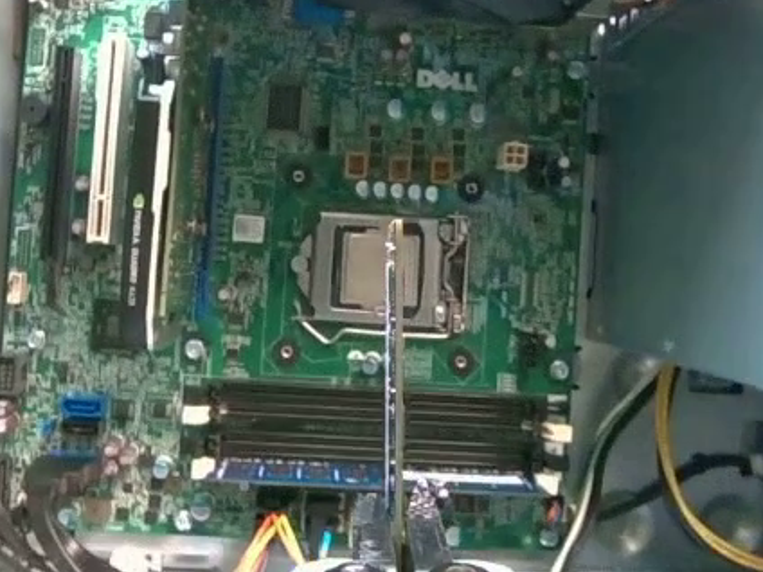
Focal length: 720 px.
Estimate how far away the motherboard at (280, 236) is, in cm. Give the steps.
Real size ≈ 24.4 cm
Edge pixels: (10, 222), (578, 252)
Size in the image = sqrt((578 - 10)^2 + (252 - 222)^2) = 569 px
Depth = focal length * real size / size in the image = 720 * 24.4 / 569 = 30.9 cm
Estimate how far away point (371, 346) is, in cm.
30.7
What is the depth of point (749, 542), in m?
0.322
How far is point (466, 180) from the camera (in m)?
0.310
